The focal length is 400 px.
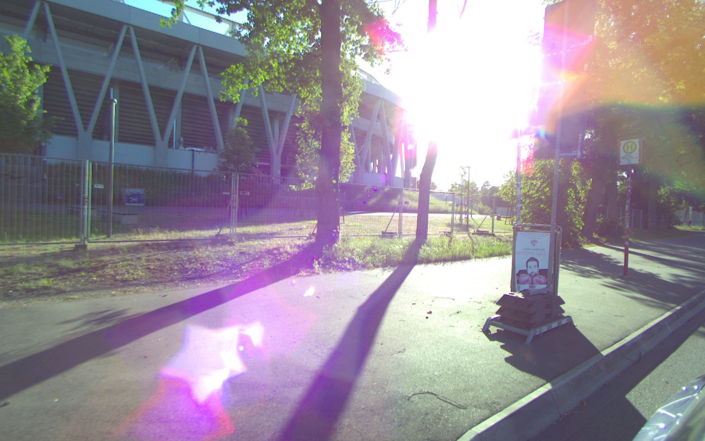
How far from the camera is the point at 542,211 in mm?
16673

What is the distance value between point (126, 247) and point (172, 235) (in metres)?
3.23

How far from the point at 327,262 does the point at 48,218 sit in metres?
14.7

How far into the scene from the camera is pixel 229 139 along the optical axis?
898 inches

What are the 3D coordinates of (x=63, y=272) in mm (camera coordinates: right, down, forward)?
(-4628, 806, 6386)

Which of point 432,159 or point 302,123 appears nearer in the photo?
point 302,123

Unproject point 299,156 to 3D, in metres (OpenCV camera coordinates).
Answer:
(-1.25, -1.44, 9.32)

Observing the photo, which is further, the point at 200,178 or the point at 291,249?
the point at 200,178

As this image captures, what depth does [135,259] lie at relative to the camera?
299 inches

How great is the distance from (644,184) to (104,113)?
6769 centimetres

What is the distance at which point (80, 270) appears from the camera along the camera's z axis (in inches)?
260

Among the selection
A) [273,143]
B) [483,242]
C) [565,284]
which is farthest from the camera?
[273,143]

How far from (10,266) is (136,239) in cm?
507

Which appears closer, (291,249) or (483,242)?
(291,249)

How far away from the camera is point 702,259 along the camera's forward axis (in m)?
13.3

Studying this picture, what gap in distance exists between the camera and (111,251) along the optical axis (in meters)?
8.42

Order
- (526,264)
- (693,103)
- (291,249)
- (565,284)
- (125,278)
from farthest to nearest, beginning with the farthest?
(693,103) → (291,249) → (565,284) → (125,278) → (526,264)

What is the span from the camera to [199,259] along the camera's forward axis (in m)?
8.05

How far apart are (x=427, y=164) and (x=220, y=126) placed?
59.7 meters

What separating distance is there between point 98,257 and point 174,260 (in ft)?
4.31

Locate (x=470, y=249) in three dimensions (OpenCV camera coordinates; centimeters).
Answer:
(343, 81, 1171)

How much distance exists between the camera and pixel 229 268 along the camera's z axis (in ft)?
24.6

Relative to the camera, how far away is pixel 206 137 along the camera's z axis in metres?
68.8
